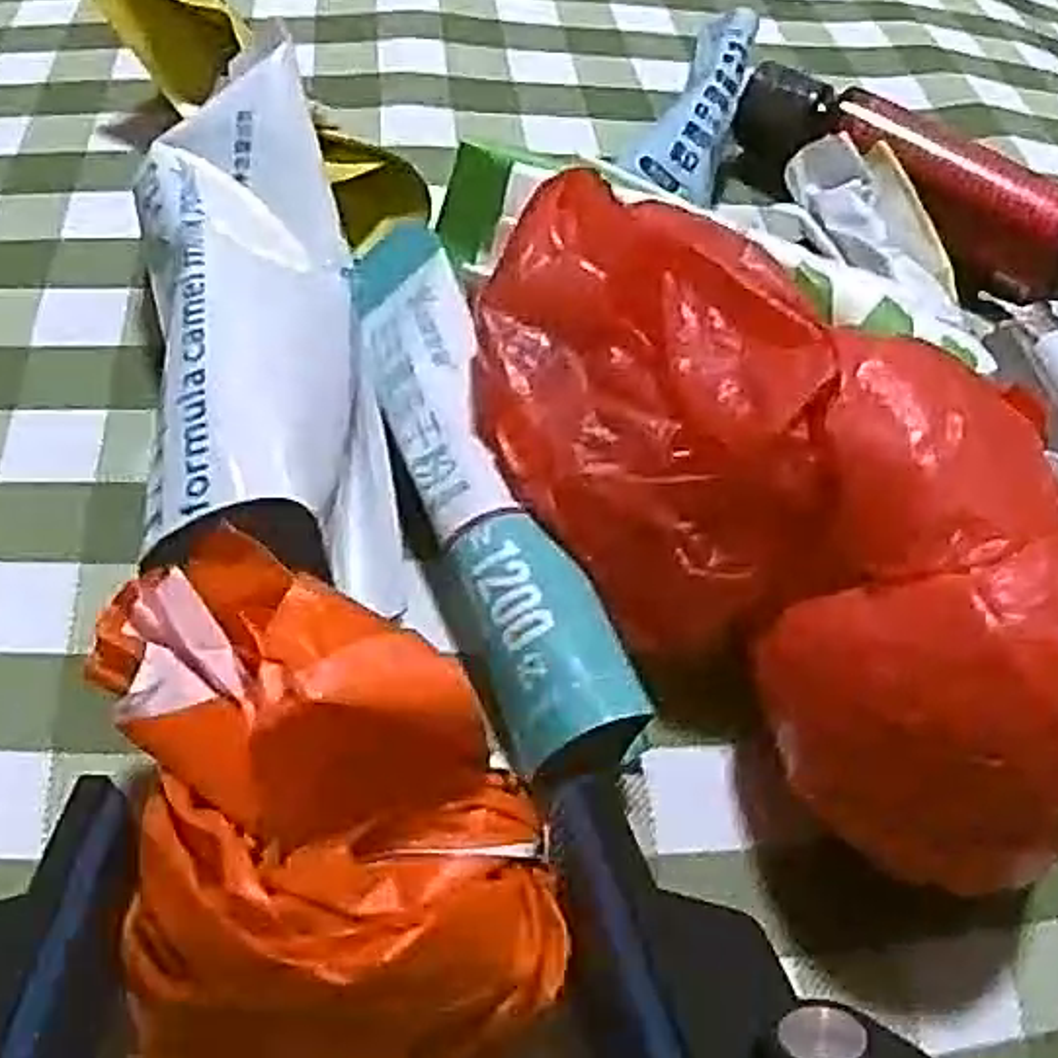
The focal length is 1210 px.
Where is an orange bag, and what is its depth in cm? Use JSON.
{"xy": [350, 947], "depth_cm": 9.3}
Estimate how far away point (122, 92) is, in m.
0.24
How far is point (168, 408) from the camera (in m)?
0.14
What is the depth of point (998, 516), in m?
0.11
